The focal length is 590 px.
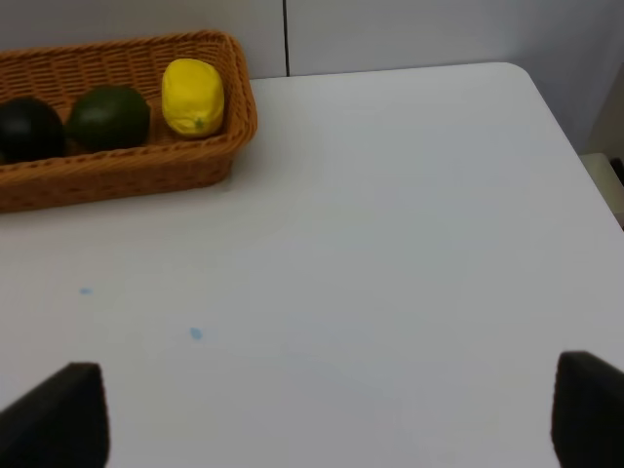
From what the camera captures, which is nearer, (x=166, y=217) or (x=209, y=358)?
(x=209, y=358)

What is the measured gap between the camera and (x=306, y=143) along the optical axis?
1.972ft

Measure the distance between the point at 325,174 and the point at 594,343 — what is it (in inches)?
10.78

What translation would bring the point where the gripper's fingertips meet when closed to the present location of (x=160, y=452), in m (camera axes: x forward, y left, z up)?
(0.267, 0.103, -0.109)

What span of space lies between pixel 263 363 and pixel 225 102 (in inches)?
10.90

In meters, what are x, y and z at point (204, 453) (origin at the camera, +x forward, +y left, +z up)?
(0.385, 0.069, -0.140)

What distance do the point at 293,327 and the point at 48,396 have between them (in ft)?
1.161

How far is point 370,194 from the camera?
547 millimetres

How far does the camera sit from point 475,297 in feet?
1.523

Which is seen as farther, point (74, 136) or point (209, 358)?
point (74, 136)

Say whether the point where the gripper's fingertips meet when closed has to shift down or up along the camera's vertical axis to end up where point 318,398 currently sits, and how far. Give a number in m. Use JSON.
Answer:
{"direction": "down", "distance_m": 0.080}

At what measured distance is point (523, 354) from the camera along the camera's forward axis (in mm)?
429

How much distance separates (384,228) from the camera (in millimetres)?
517

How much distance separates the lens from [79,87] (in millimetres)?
608

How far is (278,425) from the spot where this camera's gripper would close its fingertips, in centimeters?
29.4

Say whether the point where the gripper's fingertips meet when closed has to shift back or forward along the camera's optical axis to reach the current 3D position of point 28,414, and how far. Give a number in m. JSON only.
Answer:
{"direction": "back", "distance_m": 0.026}

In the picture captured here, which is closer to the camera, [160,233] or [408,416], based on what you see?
[408,416]

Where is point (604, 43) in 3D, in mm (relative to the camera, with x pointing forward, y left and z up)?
(690, -342, 227)

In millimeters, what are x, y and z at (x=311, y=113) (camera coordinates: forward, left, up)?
(636, -1, 135)

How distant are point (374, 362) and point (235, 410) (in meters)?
0.105

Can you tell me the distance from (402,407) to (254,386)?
103mm

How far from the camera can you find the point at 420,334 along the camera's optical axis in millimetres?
442

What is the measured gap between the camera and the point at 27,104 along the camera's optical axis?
518mm

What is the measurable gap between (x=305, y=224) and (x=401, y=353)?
0.151 m

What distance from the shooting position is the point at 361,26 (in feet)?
2.102
